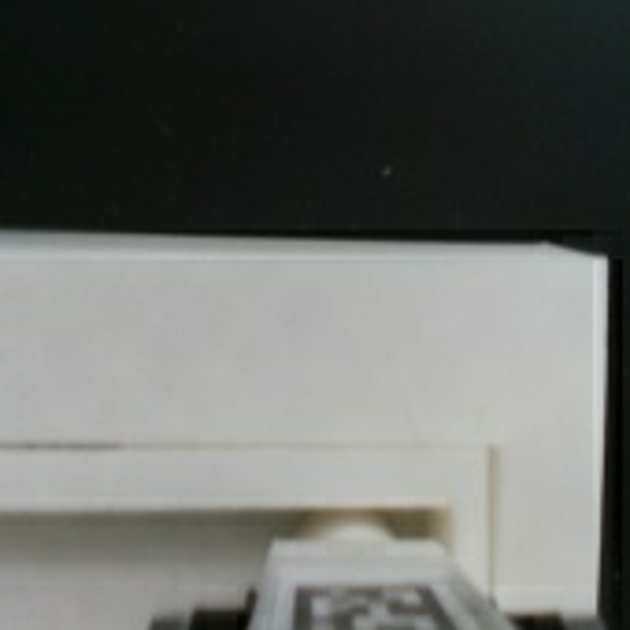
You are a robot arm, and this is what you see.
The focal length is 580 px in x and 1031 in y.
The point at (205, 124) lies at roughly 133 mm from the camera.
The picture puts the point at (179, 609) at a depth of 138 mm.
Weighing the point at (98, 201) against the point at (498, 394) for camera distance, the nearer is the point at (498, 394).
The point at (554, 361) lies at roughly 109 mm from the camera.
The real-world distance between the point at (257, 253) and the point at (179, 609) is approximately 59 mm.
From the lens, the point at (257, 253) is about 107 mm away.
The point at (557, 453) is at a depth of 110 mm.
